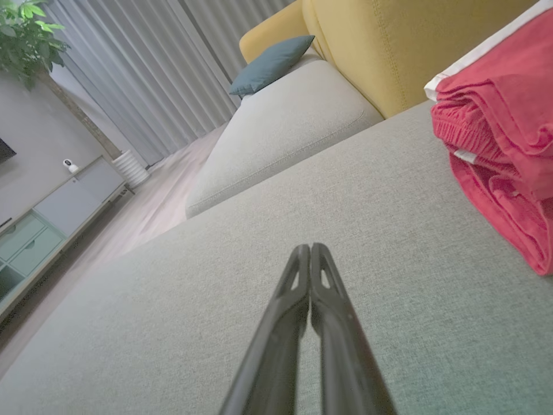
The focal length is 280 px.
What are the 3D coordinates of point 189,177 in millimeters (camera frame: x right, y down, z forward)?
(-730, -247, 2532)

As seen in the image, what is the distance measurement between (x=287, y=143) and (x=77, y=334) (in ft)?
1.737

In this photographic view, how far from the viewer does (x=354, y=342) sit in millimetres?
60

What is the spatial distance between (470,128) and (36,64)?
4.019 metres

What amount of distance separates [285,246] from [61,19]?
14.674 feet

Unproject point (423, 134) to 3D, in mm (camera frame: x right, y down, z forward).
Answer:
(175, -88, 329)

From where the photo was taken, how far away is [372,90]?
667 millimetres

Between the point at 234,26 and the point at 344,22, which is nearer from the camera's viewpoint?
the point at 344,22

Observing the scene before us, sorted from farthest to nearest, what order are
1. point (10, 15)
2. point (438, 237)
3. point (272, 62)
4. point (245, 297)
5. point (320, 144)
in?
point (10, 15) > point (272, 62) > point (320, 144) > point (245, 297) > point (438, 237)

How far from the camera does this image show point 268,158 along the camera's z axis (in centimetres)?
68.9

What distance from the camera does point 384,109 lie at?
62.8cm

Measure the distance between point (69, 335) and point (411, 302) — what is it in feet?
1.578

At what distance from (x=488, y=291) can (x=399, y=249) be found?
0.225 ft

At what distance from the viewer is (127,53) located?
359.6 cm

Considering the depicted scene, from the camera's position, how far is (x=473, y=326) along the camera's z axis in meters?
0.150

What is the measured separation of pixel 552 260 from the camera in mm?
138

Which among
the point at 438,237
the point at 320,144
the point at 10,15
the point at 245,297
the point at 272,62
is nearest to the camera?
the point at 438,237

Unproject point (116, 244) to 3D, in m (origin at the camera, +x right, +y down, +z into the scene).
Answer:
(-1.139, 0.270, 2.125)

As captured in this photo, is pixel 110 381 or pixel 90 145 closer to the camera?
pixel 110 381

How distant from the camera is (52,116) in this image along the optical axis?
320.0cm

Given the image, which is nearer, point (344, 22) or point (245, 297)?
point (245, 297)

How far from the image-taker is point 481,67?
211 millimetres

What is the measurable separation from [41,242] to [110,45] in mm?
2525
